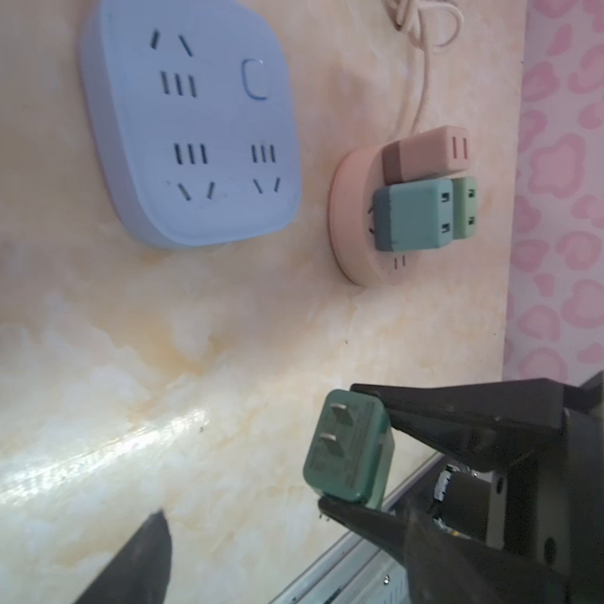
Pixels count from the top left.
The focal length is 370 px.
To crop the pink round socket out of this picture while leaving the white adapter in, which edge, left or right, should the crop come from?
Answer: right
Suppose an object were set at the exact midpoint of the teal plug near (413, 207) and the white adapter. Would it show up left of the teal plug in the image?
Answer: yes
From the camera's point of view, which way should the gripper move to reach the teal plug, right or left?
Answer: right
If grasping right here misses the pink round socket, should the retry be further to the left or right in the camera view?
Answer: right
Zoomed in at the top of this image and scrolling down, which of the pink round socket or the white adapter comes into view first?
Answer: the white adapter
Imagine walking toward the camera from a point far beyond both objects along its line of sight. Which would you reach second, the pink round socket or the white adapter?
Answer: the white adapter
